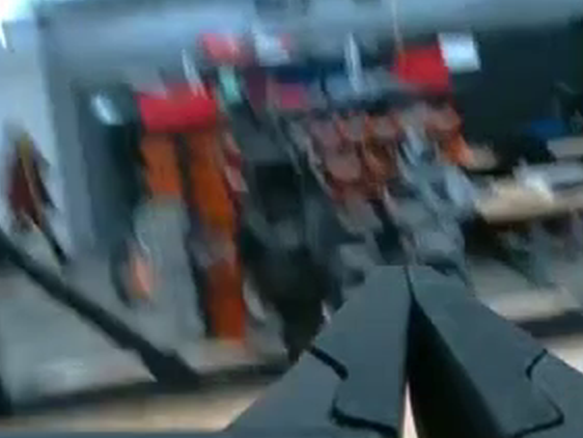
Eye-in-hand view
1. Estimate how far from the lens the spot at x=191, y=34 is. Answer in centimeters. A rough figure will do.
It's roughly 438cm from the lens.
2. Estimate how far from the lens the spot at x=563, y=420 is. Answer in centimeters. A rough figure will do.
It's roughly 6cm from the lens.
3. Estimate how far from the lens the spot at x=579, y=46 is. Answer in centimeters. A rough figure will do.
It's roughly 417cm from the lens.
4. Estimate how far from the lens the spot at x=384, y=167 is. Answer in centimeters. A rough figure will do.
It's roughly 231cm from the lens.
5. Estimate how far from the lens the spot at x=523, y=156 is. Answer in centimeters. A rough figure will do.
It's roughly 366cm from the lens.
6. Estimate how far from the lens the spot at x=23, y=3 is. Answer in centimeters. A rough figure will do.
It's roughly 434cm from the lens.
